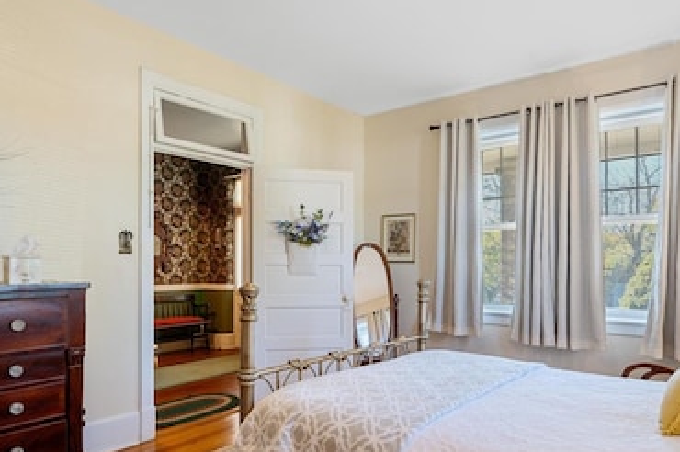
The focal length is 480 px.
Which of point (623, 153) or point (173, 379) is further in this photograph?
point (173, 379)

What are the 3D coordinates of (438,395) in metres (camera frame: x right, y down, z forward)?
(0.37, 0.64, 1.74)

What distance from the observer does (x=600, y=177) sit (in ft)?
11.9

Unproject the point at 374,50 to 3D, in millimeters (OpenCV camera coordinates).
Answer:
(264, -1319, 3725)

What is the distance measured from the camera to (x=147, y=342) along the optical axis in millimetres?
3282

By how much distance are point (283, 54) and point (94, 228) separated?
1.91m

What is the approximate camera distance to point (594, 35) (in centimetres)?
338

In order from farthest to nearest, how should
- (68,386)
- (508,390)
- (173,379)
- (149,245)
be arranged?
(173,379) > (149,245) > (68,386) > (508,390)

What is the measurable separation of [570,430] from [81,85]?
3.24 m

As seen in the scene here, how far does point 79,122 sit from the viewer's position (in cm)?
308

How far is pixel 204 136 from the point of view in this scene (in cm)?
385

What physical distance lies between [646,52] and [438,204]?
194cm

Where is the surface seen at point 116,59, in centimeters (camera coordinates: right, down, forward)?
(-147, -108, 328)

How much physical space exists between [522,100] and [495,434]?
338cm

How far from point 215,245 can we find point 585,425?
22.1 ft

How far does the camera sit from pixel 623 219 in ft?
11.9

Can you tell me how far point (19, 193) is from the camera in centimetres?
277

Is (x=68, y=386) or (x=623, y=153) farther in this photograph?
(x=623, y=153)

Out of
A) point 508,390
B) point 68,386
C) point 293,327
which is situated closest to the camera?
point 508,390

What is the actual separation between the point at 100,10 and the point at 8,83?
0.80m

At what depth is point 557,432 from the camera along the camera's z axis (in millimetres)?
1398

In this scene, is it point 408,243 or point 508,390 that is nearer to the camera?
point 508,390

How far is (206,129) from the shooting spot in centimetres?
388
